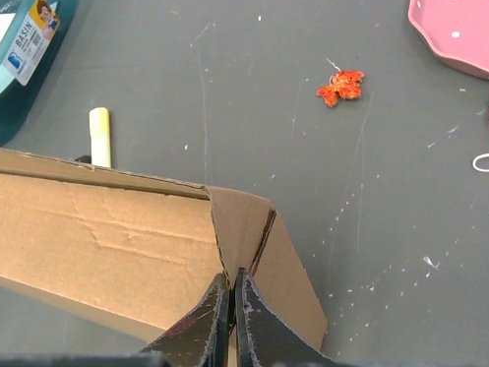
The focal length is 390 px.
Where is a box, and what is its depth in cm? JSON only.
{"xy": [122, 249], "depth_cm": 17.9}
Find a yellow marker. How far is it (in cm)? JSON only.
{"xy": [98, 116], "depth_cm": 47.5}
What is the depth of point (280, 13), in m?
0.454
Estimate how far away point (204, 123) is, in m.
0.433
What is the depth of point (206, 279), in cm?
15.9
